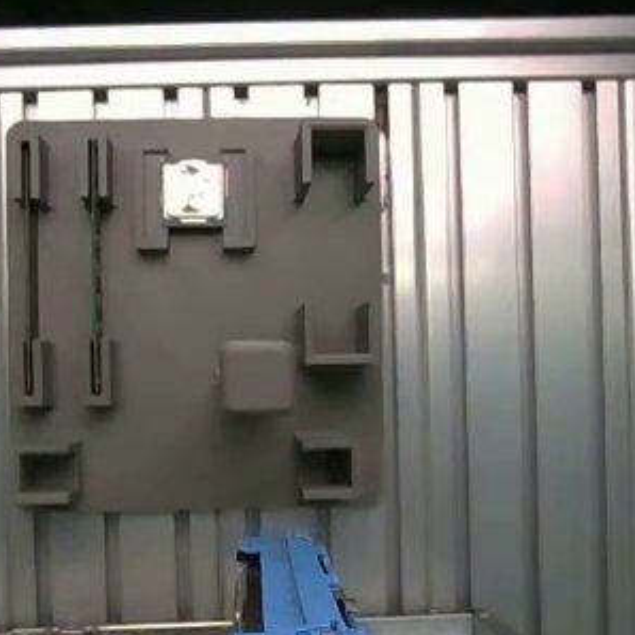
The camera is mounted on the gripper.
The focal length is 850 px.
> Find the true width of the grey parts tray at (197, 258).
200 mm
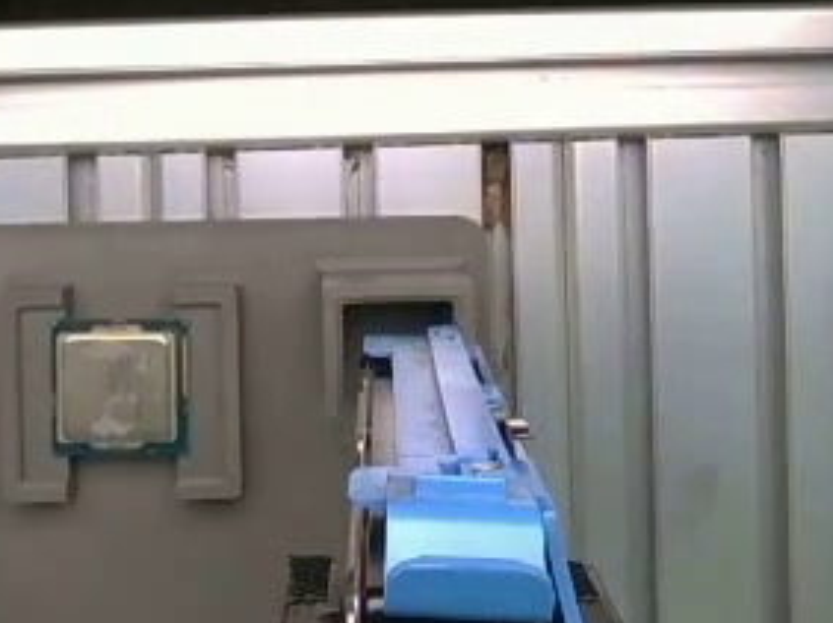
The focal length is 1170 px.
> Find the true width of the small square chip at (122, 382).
35 mm
